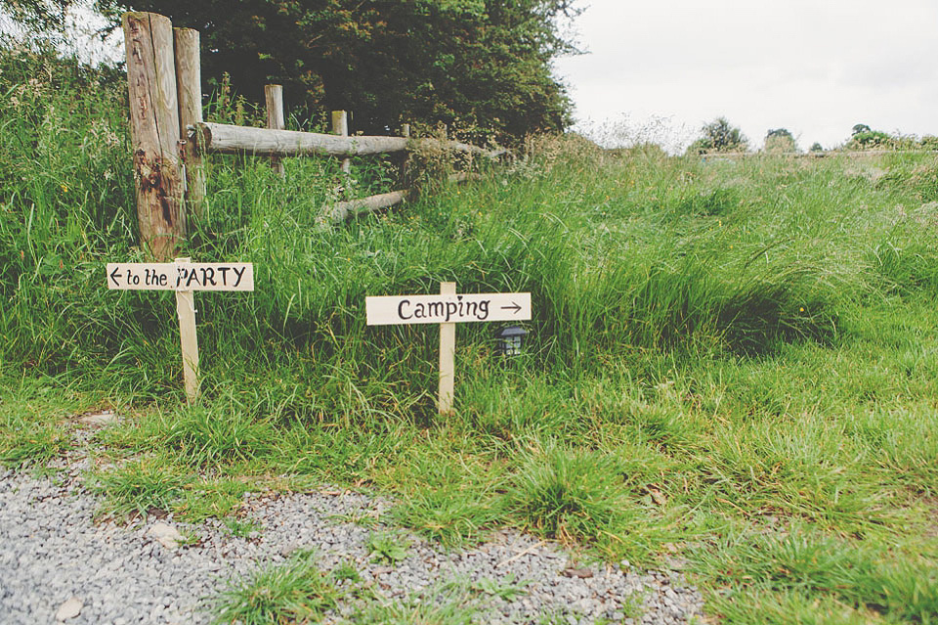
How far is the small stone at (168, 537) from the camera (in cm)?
226.6
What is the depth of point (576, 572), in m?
2.062
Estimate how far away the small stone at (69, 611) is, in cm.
188.5
